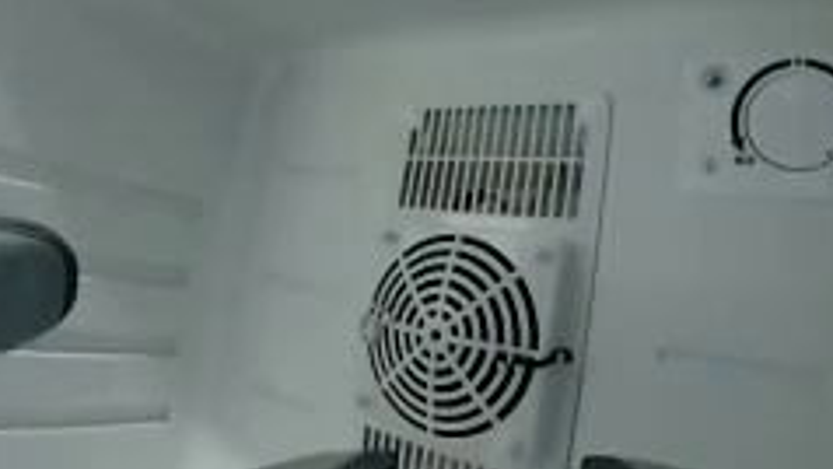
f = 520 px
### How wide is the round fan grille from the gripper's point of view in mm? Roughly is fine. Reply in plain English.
I'd put it at 78 millimeters.

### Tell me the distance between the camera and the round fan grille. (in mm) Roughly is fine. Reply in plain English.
Looks like 208 millimeters.

